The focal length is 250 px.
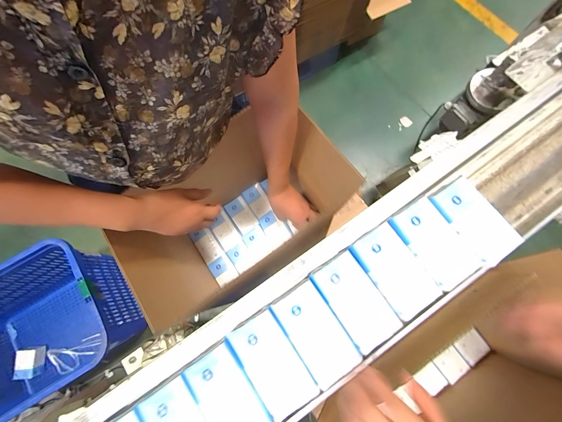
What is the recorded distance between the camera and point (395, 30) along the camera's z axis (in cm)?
153.0

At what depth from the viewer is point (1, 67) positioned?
0.527 feet

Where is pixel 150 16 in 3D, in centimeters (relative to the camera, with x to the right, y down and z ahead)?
(-9.5, -14.1, 18.5)

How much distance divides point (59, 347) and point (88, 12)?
1.632 metres

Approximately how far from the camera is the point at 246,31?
0.809ft

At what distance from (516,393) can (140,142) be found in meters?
0.890

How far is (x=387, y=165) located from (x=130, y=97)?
1.413 meters

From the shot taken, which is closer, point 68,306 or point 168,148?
point 168,148

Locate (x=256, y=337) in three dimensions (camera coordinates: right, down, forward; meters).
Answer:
(-0.032, 0.165, 0.332)

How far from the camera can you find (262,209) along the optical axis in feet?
2.433

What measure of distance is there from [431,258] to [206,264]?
55.8 cm

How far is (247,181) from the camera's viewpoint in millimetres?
744

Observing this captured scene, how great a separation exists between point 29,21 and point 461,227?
47.8cm

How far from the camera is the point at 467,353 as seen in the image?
612mm

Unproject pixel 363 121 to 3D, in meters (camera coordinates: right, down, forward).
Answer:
(0.492, -0.535, 1.521)

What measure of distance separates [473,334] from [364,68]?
4.861 feet

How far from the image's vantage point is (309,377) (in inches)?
12.82

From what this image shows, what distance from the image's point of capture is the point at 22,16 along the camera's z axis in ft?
0.502

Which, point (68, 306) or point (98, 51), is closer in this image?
point (98, 51)

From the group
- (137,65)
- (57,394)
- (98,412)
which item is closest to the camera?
(137,65)

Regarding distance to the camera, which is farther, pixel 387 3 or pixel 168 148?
pixel 387 3

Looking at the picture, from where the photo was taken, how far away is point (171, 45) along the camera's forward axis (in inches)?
8.07

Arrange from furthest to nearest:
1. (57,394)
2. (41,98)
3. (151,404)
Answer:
(57,394), (151,404), (41,98)
